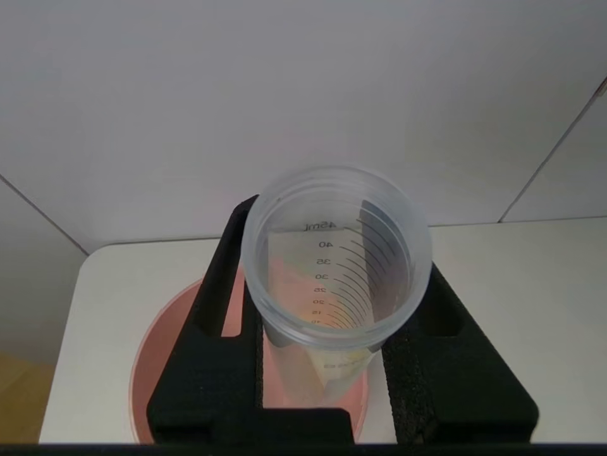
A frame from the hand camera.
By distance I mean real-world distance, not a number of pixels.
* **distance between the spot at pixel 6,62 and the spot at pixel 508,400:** 26 cm.
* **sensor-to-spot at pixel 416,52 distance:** 22 cm.
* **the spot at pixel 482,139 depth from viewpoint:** 28 cm.
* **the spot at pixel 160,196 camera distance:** 32 cm.
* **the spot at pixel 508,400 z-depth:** 7 cm.
